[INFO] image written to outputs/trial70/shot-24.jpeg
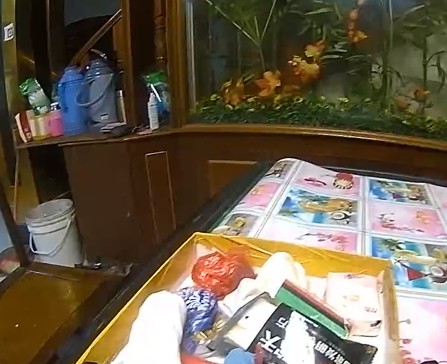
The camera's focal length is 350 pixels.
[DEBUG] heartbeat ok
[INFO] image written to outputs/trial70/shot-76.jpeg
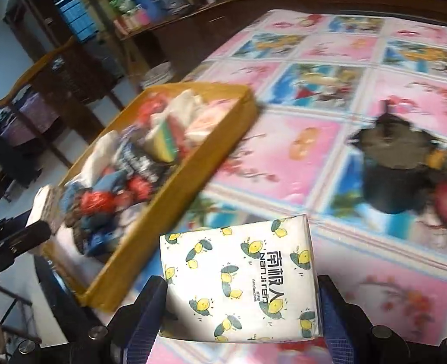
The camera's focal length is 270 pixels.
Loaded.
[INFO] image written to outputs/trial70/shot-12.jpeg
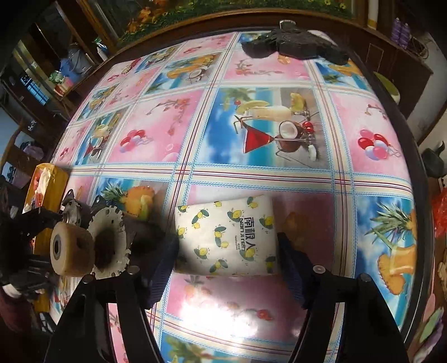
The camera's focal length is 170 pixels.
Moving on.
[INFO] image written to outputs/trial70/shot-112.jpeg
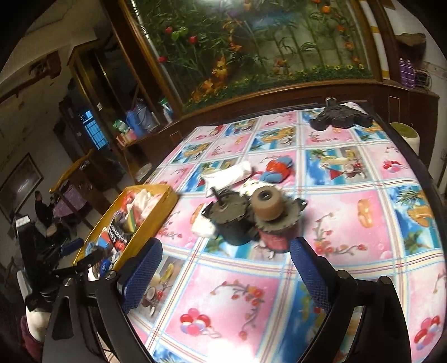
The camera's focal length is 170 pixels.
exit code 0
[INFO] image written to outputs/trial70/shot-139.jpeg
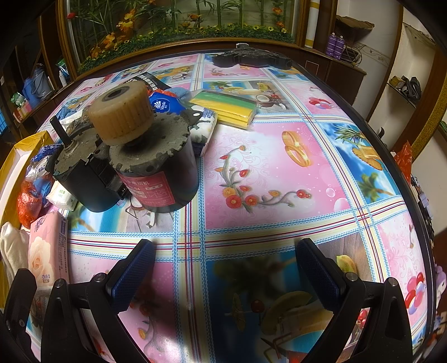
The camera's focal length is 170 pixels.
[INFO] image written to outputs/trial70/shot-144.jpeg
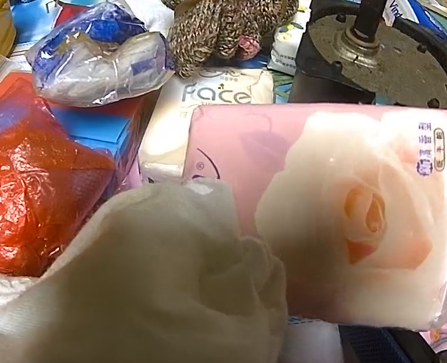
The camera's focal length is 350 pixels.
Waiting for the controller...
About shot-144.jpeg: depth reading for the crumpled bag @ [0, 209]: 9 centimetres
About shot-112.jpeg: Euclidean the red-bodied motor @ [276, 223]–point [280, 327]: 12 centimetres
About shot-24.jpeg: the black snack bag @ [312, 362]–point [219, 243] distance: 20 centimetres
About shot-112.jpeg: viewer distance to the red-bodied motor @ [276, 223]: 19 centimetres
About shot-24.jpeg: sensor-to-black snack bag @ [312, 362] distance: 22 centimetres
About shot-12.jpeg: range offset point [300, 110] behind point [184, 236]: 5 centimetres
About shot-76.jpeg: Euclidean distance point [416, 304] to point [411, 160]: 11 centimetres
